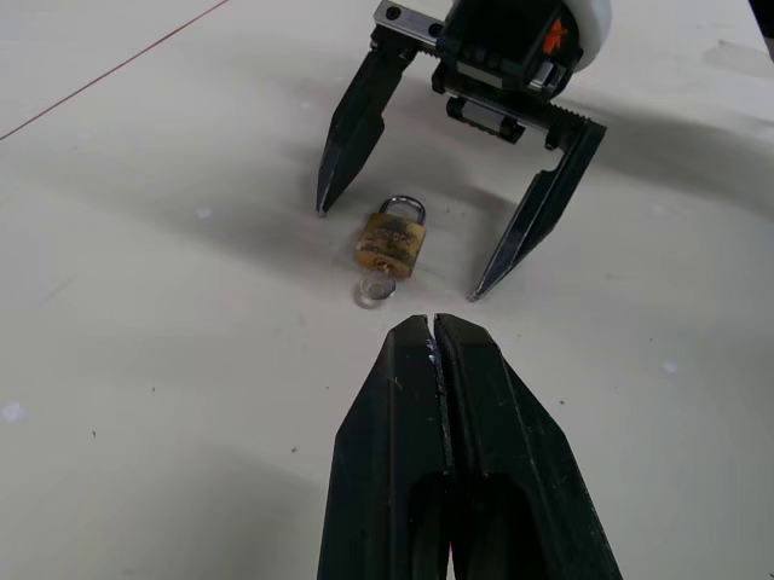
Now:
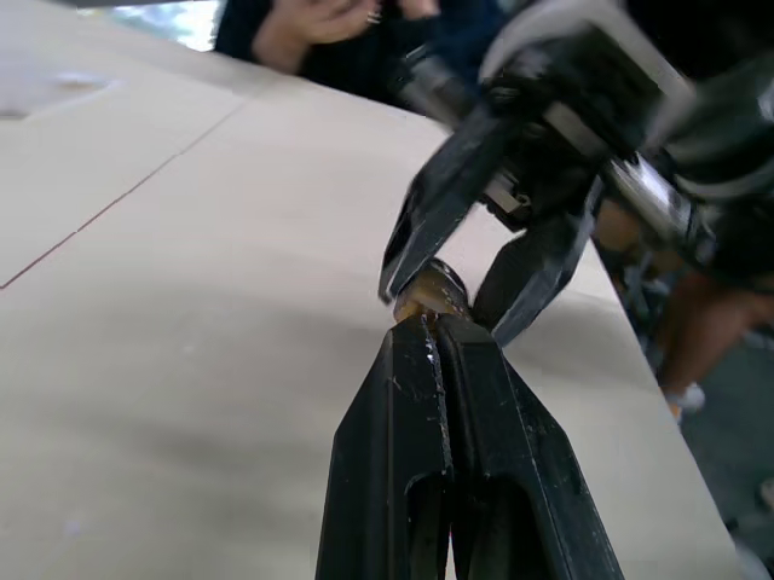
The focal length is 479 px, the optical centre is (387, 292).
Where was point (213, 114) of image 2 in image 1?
out of view
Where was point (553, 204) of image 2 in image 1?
moved
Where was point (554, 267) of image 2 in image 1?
moved
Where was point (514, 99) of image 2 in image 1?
moved
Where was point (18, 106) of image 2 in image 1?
out of view
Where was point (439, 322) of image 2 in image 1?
on the gripper
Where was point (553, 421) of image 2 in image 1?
on the gripper
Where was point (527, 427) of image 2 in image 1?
on the gripper
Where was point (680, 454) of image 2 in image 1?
out of view
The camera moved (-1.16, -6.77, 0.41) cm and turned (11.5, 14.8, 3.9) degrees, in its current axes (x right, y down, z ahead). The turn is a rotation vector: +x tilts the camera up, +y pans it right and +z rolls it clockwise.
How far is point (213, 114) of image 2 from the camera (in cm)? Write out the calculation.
Match in image 1: out of view, so can't triangulate
Depth ~ 43.2 cm
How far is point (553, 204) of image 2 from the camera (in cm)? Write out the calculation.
Match in image 1: it moved, so can't triangulate
Depth ~ 14.7 cm
